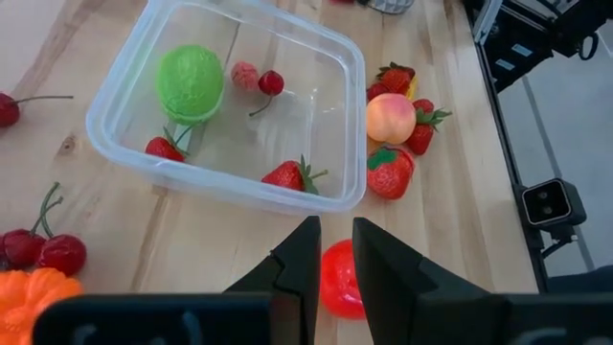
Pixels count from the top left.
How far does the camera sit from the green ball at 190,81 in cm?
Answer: 22.0 centimetres
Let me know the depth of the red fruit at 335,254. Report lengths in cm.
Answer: 21.7 centimetres
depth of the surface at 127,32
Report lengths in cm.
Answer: 27.6 centimetres
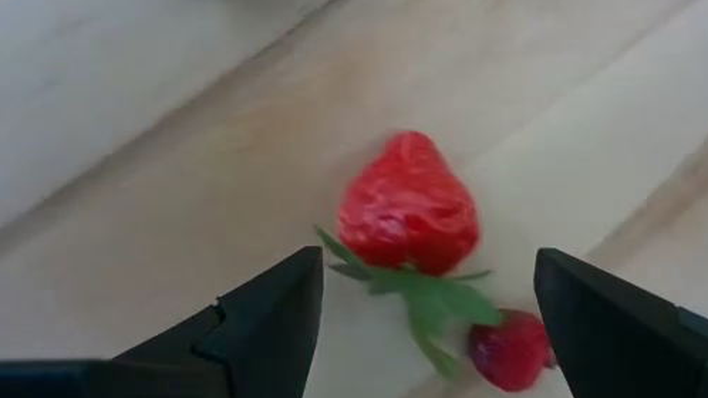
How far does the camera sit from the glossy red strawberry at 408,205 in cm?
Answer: 9.7 centimetres
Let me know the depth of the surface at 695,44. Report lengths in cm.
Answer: 13.1 centimetres
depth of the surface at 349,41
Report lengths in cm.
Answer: 11.2 centimetres
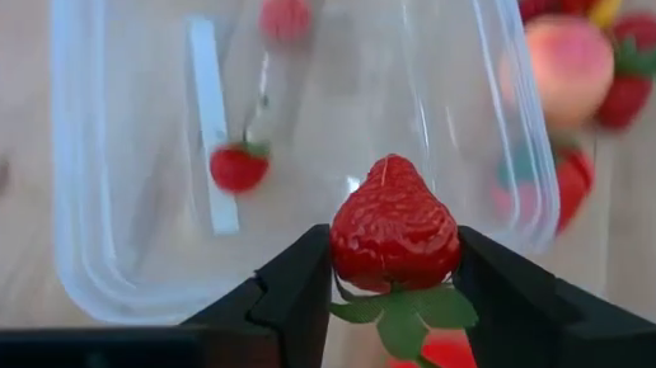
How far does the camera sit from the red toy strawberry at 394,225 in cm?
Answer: 9.1 centimetres
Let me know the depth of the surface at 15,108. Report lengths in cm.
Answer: 20.5 centimetres
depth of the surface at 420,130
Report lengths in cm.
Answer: 21.7 centimetres
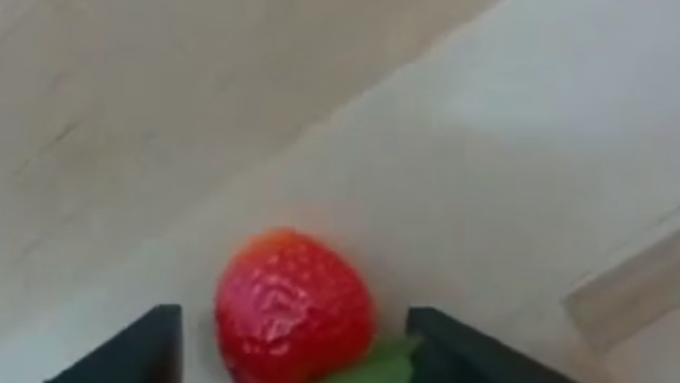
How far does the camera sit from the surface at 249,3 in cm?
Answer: 10.1 centimetres
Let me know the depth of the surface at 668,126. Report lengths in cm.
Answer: 10.9 centimetres
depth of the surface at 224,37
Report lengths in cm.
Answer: 10.2 centimetres
